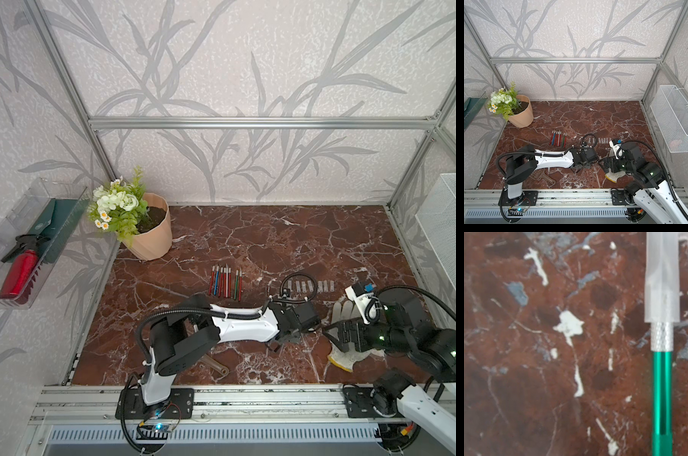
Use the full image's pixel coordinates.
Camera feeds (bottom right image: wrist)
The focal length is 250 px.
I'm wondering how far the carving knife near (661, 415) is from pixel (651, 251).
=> 0.056 m
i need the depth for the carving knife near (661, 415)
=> 0.085 m
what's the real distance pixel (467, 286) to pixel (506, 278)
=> 0.014 m
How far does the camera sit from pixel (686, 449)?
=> 0.089 m
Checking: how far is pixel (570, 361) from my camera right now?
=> 0.098 m
